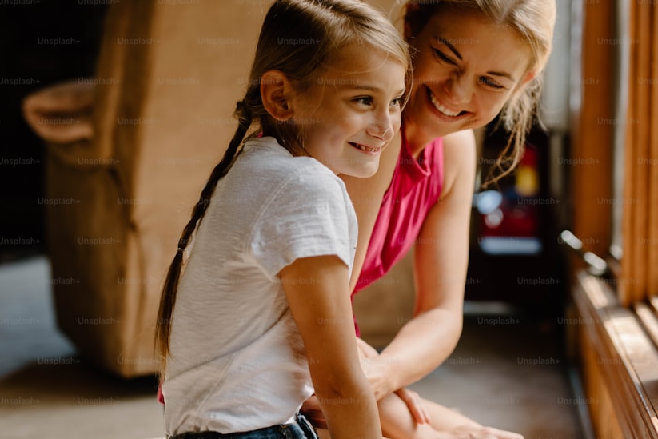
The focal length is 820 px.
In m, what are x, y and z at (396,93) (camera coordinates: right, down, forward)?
(0.09, -0.17, 1.09)

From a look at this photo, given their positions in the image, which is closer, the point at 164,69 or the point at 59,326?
the point at 164,69

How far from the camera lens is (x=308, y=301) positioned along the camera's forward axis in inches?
37.5

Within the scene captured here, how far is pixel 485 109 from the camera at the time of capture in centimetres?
137

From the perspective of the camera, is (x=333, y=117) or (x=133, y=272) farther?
(x=133, y=272)

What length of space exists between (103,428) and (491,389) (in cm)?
105

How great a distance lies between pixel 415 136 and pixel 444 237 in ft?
0.73

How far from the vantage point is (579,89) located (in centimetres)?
259

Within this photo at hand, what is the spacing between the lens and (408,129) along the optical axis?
4.71 ft

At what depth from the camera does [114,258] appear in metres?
2.20

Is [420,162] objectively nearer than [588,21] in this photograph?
Yes

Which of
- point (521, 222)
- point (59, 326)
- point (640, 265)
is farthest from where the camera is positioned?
point (521, 222)

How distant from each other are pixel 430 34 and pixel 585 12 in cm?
127

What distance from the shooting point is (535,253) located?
3.04m

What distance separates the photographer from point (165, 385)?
105cm

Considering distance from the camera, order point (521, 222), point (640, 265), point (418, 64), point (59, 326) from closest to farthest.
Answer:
point (418, 64) → point (640, 265) → point (59, 326) → point (521, 222)

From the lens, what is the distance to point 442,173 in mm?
1546

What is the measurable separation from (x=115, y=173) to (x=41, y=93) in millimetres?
323

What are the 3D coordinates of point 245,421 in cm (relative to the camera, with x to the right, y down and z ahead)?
(-10, 24, 97)

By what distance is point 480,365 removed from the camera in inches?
101

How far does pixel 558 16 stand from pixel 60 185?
5.99ft

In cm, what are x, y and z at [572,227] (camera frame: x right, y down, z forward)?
(82, 3, 275)

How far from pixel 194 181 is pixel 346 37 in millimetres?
1201
